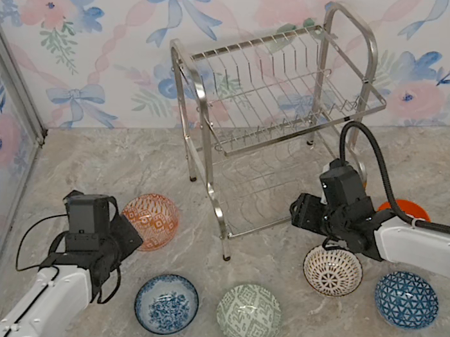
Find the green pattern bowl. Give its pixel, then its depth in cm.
(255, 321), 90.3 cm
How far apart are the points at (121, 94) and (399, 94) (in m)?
0.682
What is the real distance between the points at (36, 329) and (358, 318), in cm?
62.2
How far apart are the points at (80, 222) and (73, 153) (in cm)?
53.5
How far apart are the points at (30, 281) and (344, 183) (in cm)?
65.3
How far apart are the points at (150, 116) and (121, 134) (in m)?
0.086
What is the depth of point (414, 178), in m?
1.131
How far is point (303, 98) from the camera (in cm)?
118.9
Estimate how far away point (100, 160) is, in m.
1.167
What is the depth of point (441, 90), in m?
1.171
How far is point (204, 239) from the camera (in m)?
1.025
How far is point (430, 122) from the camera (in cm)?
124.6
